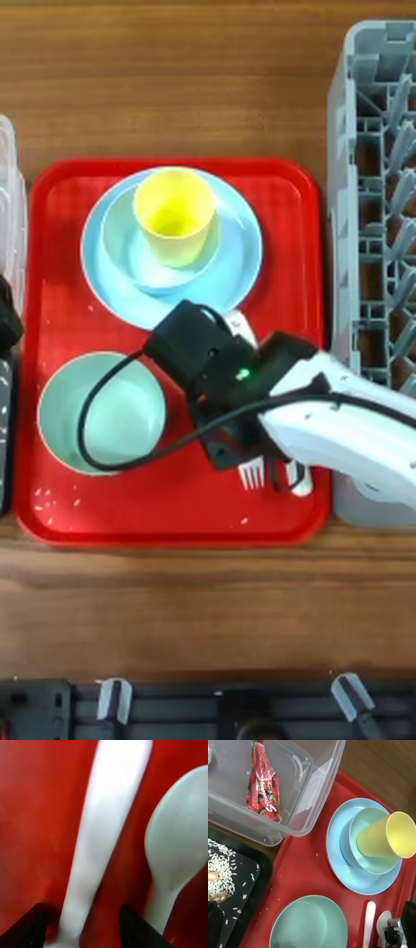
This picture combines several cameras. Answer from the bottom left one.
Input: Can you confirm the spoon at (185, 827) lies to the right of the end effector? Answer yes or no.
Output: Yes
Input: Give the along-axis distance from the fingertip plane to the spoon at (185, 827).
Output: 1.3 cm along the approach axis.
